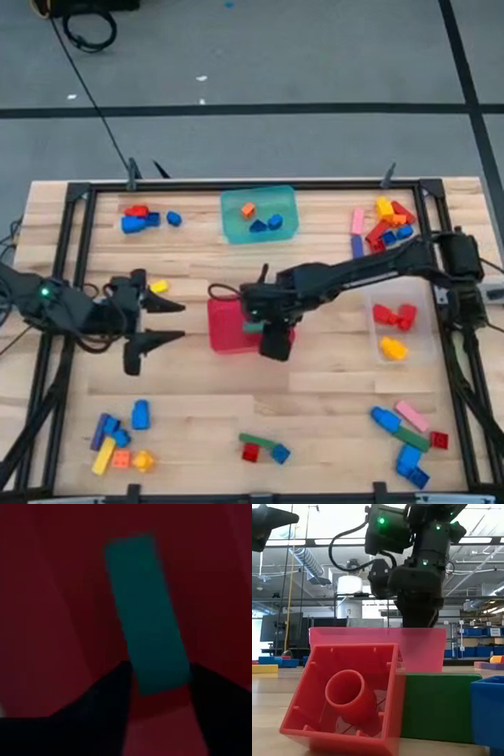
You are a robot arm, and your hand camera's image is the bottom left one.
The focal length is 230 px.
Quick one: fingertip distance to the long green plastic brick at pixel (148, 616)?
~1.1 inches
